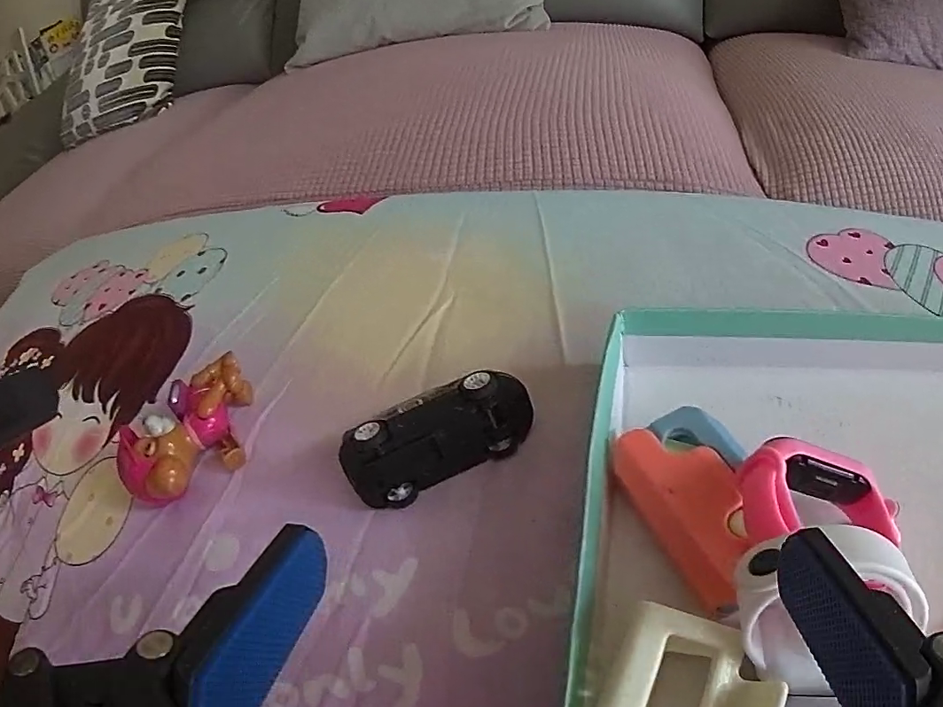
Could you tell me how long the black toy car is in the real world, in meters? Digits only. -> 0.074
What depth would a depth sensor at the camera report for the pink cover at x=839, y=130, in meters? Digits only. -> 0.398
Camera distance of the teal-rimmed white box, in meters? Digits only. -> 0.208
